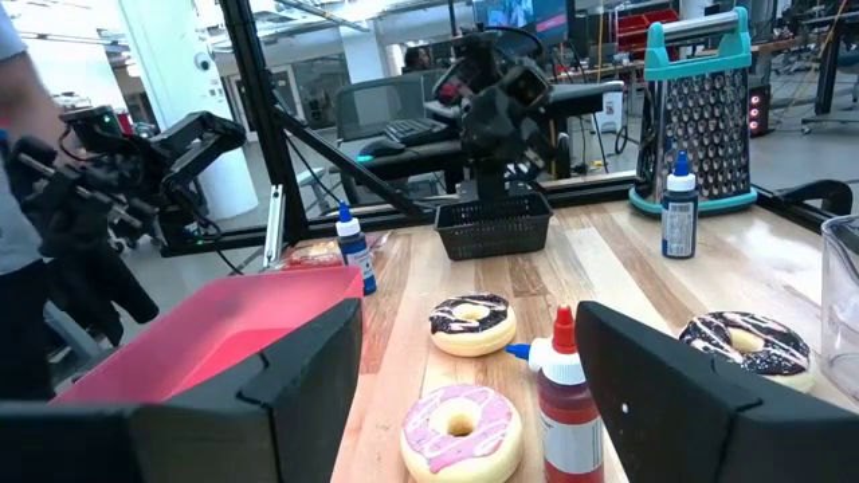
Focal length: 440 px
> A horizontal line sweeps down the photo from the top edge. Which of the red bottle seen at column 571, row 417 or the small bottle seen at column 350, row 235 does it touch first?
the small bottle
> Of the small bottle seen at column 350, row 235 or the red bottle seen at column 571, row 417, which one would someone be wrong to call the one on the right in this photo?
the small bottle
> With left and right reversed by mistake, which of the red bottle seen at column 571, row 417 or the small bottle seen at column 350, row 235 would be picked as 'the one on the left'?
the red bottle
